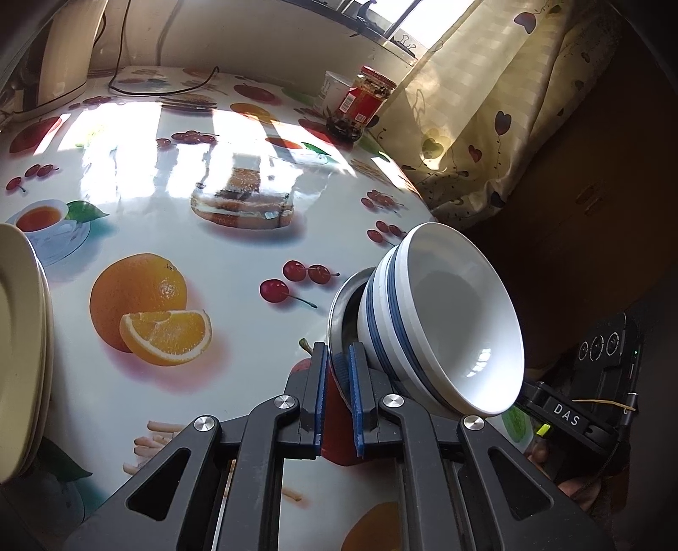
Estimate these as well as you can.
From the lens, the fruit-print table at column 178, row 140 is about 20 cm away.
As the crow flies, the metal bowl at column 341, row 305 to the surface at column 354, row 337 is 2 cm.
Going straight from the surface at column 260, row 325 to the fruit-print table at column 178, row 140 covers 21 cm.
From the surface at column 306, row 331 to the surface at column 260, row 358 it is 4 cm.
